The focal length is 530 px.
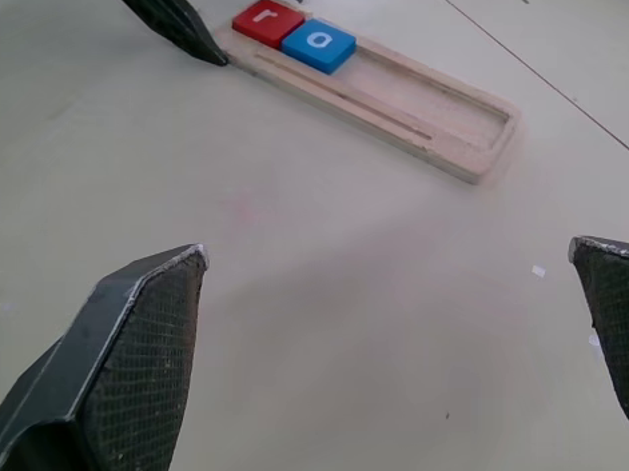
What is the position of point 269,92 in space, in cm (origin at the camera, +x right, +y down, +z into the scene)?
(-2.3, -7.3, 27.0)

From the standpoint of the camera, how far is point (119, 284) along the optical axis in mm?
75

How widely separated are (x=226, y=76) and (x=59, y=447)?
244mm

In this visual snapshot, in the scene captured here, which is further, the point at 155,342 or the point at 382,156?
the point at 382,156

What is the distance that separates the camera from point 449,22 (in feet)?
1.03

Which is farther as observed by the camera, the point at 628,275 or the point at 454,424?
the point at 454,424

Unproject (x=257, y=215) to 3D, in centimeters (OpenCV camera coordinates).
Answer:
(-2.4, -0.8, 22.3)

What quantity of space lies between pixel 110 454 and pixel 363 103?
0.753 ft

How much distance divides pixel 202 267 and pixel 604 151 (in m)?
0.23

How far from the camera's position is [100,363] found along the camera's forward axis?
62 mm

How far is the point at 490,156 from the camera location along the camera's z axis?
0.812ft

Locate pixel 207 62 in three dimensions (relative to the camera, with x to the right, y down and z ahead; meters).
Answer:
(-0.057, -0.093, 0.283)

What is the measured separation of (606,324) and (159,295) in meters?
0.07

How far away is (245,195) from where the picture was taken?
0.23 metres

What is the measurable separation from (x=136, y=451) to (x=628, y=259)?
0.08 metres

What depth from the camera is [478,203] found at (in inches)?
9.13

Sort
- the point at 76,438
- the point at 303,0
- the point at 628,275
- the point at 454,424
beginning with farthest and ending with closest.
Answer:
the point at 303,0
the point at 454,424
the point at 628,275
the point at 76,438

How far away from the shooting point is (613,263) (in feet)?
0.28

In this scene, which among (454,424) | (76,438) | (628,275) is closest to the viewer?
(76,438)

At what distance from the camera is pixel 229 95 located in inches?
10.57

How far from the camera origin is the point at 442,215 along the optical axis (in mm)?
228

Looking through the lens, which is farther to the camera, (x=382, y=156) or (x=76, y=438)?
(x=382, y=156)

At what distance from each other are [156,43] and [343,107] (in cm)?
11.1
